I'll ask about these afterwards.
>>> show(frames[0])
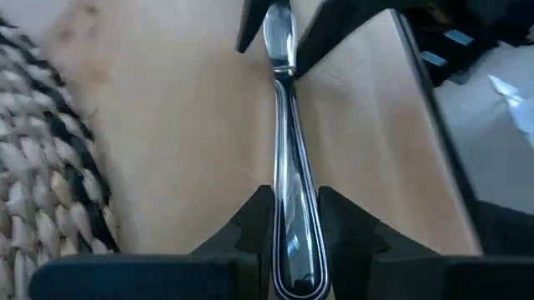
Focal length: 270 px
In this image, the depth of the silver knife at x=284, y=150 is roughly 111 mm.
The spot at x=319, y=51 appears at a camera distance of 118 mm.
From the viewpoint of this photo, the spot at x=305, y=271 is 89 mm away.
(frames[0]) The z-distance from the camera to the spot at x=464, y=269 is 37 mm.
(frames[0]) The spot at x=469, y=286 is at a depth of 37 mm.
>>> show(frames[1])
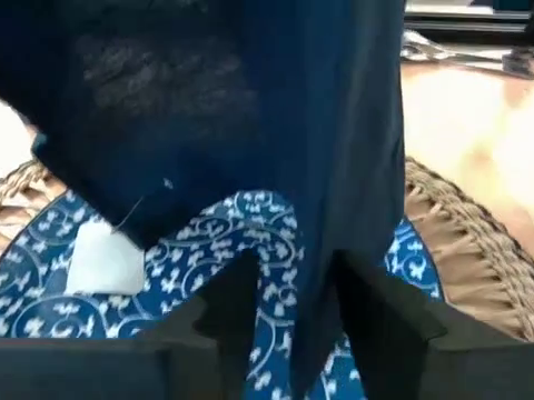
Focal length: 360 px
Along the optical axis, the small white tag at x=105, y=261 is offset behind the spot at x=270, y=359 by 37 mm.
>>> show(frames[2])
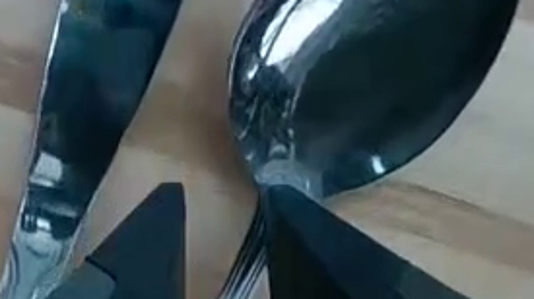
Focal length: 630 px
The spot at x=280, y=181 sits 105 mm from the camera.
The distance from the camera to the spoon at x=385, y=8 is 98 mm.
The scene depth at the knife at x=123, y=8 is 96 mm.
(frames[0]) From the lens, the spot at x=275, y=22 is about 127 mm away.
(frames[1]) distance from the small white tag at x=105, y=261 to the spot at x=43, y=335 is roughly 45 mm
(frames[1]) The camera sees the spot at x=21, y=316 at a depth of 158 mm.
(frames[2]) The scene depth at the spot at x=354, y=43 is 99 mm.
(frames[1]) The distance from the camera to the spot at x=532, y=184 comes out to 267 mm.
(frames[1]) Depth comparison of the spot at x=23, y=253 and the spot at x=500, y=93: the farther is the spot at x=500, y=93.
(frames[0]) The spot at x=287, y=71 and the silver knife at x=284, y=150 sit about 38 mm from each other.
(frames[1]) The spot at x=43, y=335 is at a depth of 156 mm.
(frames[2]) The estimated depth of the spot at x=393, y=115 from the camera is 105 mm.
